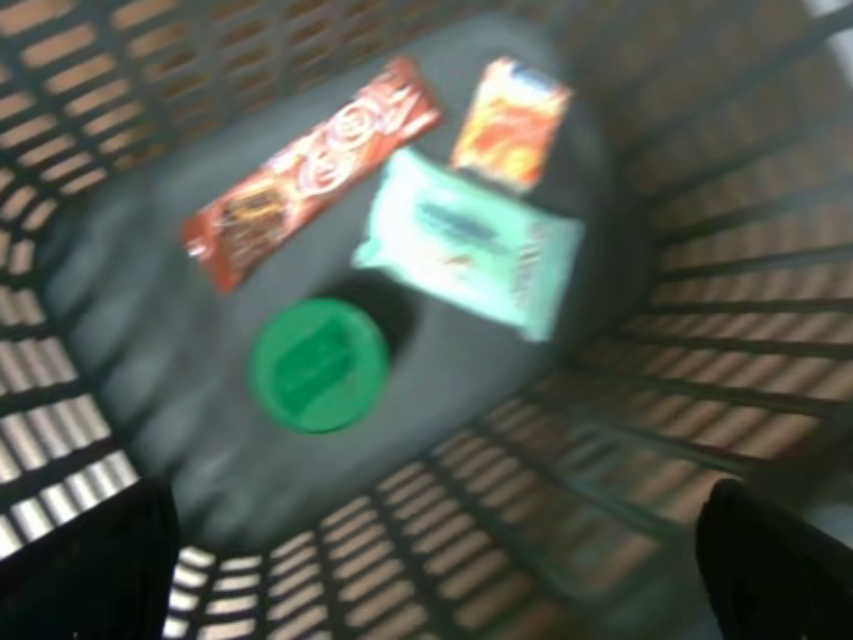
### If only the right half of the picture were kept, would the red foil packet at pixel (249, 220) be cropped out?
Yes.

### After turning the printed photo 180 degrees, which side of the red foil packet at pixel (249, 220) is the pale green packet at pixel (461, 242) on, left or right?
Left.

